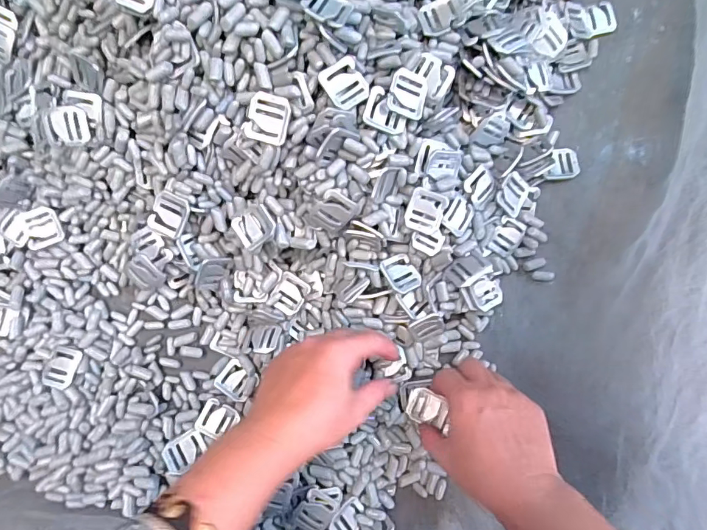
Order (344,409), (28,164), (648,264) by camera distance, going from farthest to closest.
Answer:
(28,164) > (648,264) > (344,409)

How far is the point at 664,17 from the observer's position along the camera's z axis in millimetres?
424

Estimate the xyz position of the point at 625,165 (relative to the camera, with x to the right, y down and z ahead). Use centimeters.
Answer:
(24.7, -9.1, 41.4)

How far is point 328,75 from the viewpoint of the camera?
34.3cm

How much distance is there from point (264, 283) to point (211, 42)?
19.7 cm

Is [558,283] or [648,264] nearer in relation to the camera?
[648,264]

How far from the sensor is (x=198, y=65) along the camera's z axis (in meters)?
0.334

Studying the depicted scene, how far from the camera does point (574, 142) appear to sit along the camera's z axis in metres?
0.421

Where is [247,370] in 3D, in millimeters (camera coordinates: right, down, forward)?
(-96, 96, 415)

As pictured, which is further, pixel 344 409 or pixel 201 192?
pixel 201 192

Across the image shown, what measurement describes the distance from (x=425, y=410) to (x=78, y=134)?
0.371 metres

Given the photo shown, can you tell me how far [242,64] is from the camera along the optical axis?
1.109ft

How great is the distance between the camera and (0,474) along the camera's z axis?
405 millimetres

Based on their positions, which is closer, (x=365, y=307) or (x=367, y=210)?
(x=367, y=210)

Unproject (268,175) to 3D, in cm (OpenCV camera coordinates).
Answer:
(-6.9, -7.2, 36.6)

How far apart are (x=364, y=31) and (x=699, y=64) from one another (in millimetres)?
275

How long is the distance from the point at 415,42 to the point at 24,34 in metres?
0.334

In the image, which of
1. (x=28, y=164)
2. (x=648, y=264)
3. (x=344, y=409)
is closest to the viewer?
(x=344, y=409)

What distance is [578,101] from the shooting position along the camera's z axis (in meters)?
0.427

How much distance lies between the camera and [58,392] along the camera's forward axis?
0.397 meters

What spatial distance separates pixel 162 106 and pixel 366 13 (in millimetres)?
170

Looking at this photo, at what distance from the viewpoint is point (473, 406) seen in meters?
0.325

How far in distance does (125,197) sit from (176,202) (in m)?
0.056
